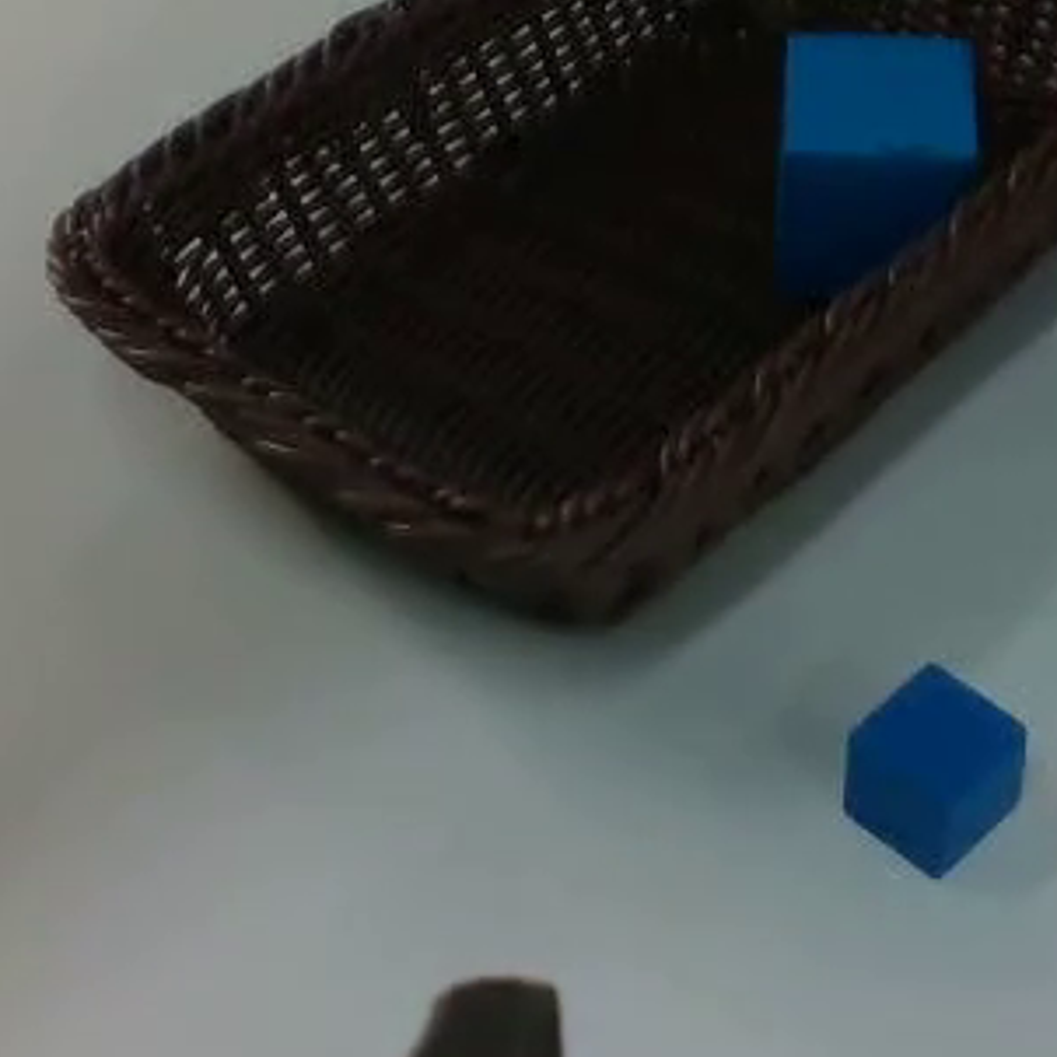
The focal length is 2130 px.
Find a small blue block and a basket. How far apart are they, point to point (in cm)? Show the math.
Small blue block: pixel (936, 757), depth: about 46.3 cm
Basket: pixel (453, 267), depth: about 60.6 cm
Difference in the image plane: about 17.0 cm
Depth difference = 60.6 - 46.3 = 14.3 cm
Distance = sqrt(difference in the image plane^2 + depth difference^2) = sqrt(17.0^2 + 14.3^2) = 22.2 cm
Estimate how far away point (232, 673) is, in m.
0.52
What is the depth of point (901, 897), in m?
0.47
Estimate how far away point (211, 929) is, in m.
0.47
